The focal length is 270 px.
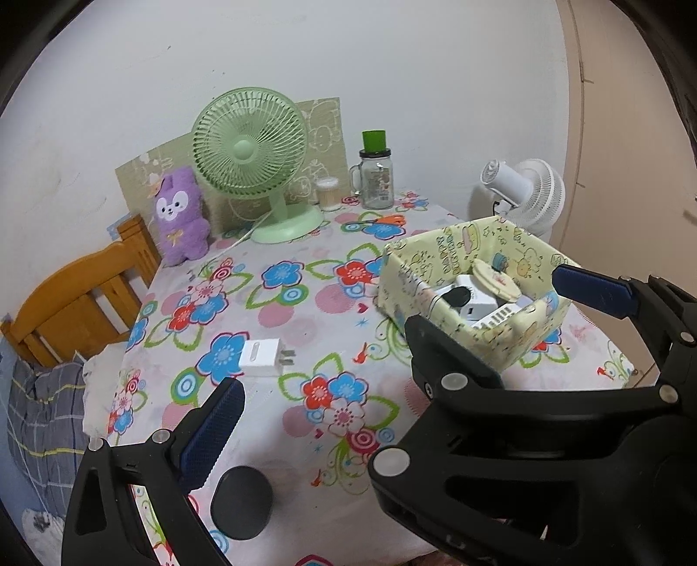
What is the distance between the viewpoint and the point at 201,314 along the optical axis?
0.389 meters

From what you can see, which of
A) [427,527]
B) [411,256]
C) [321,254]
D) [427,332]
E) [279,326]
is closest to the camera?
[427,527]

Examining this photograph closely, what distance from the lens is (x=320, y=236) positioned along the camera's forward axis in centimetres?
53.0

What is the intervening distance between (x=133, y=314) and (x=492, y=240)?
0.916 meters

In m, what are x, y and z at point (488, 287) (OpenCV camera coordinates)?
(0.163, -0.021, 0.288)

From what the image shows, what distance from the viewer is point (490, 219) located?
32.1 cm

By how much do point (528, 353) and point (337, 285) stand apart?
28.2 centimetres

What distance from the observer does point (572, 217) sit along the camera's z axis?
2.929ft

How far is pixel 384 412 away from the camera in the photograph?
24.5 cm

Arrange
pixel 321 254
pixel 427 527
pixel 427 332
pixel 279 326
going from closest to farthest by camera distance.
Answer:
pixel 427 527 → pixel 427 332 → pixel 279 326 → pixel 321 254

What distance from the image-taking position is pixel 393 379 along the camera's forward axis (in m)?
0.272

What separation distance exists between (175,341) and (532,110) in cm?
130.0

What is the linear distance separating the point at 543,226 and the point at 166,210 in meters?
0.998

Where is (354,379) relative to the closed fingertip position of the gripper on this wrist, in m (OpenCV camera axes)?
(0.004, 0.046, 0.147)

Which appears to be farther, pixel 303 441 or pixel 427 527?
pixel 303 441

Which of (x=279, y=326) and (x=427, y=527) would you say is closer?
(x=427, y=527)

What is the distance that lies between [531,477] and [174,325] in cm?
47.5

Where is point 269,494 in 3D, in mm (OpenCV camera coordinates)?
(-68, 159, 174)

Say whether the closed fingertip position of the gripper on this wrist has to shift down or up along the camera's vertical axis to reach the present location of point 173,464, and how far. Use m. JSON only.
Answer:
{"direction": "down", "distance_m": 0.017}

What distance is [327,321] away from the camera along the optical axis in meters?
0.348

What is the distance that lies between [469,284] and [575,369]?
180 mm

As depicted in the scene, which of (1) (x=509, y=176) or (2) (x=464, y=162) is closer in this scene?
(1) (x=509, y=176)

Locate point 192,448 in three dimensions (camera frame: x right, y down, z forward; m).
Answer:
(-0.053, 0.048, 0.068)

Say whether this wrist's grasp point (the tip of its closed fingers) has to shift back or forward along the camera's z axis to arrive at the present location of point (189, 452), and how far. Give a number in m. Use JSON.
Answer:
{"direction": "back", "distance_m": 0.065}

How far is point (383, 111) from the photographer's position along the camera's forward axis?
57.3 centimetres

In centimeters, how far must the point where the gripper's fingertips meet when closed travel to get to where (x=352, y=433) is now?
13.4

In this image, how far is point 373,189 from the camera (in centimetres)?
57.0
